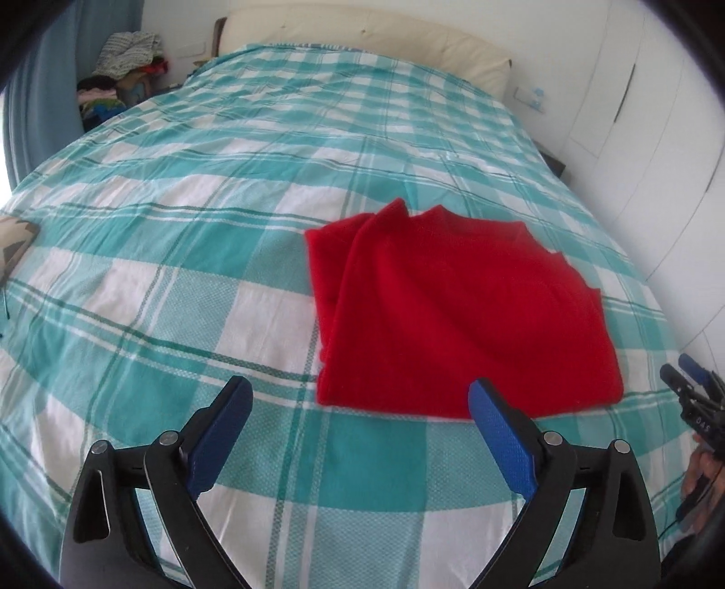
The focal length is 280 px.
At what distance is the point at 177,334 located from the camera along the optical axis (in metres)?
0.199

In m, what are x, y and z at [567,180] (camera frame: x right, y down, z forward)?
(1.399, -0.815, 1.372)

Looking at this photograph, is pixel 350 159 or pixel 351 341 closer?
pixel 351 341

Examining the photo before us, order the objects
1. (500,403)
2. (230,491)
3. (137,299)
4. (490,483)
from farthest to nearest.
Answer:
(137,299)
(490,483)
(230,491)
(500,403)

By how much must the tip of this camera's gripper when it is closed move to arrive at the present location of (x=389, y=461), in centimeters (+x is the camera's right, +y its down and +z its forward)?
(2.1, 7.6, 4.0)

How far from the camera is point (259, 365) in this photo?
20.2cm

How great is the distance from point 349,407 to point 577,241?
0.524 m

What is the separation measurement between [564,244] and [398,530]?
0.496 metres

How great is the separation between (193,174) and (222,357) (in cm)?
30.3

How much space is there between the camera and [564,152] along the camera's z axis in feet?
4.474

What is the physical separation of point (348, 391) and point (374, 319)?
6.4 cm

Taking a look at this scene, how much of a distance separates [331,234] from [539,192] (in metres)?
0.558

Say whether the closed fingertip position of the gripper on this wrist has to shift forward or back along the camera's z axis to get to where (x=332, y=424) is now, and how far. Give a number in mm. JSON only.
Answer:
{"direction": "forward", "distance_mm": 53}

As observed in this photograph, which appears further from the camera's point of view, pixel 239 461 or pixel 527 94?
pixel 527 94

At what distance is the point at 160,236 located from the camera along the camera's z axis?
0.253 meters

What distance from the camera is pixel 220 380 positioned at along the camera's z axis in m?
0.184

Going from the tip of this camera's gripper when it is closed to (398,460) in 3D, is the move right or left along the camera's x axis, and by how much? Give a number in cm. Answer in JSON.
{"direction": "right", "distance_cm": 2.7}

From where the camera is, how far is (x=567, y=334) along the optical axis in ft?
0.822

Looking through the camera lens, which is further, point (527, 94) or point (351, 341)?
point (527, 94)

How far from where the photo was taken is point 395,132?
0.641 metres

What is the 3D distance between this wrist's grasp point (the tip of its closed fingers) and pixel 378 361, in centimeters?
8.4

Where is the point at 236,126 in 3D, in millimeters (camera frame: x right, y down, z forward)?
(-278, -398, 500)

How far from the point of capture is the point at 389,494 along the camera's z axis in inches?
6.10

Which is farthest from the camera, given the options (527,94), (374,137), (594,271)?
(527,94)

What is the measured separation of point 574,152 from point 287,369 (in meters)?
2.115

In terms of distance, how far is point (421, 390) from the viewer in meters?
0.205

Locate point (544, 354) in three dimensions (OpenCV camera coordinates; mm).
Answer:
(183, 52, 229)
